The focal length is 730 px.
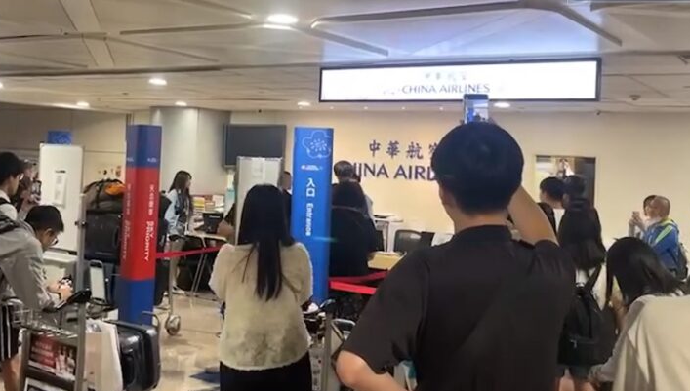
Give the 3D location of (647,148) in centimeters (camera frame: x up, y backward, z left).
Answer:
(58, -928, -374)

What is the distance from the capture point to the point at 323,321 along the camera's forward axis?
12.9 ft

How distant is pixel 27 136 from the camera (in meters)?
14.0

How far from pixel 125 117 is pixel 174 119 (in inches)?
77.5

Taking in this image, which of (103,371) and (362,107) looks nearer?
(103,371)

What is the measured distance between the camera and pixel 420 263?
1.42m

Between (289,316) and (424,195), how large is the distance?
7.93m

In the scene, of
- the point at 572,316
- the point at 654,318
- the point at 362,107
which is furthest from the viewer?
the point at 362,107

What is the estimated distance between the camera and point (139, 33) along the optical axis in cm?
476

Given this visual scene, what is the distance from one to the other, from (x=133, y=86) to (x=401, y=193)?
14.3 ft

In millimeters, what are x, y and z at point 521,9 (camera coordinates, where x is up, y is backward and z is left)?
(911, -3610, -859)

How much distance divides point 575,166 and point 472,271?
346 inches

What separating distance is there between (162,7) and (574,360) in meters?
2.78

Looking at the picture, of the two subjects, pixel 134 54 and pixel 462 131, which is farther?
pixel 134 54

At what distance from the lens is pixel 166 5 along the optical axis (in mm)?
3798

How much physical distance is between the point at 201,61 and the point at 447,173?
499 centimetres

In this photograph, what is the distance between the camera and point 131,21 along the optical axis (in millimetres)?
4360

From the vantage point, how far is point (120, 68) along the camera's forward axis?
6.87 metres

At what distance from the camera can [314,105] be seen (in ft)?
35.4

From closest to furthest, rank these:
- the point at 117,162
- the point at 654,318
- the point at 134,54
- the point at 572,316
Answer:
the point at 654,318 → the point at 572,316 → the point at 134,54 → the point at 117,162

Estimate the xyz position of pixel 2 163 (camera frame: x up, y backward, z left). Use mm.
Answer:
(161, -3517, 1709)

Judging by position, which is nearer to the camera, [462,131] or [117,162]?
[462,131]

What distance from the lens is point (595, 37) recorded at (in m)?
4.29
